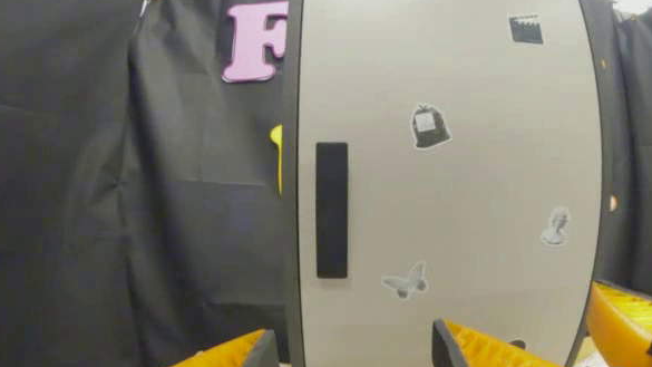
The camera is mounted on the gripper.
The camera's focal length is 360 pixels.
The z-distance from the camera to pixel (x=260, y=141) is 1.045 m.
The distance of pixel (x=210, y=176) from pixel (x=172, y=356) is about 0.754 m.
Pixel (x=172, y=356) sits 1.047 m from the camera.
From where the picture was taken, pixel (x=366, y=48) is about 0.380 m away.
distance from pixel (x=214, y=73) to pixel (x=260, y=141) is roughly 0.300 m
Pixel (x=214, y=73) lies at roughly 1.051 m from the camera.
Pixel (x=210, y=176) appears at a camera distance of 1.034 m.
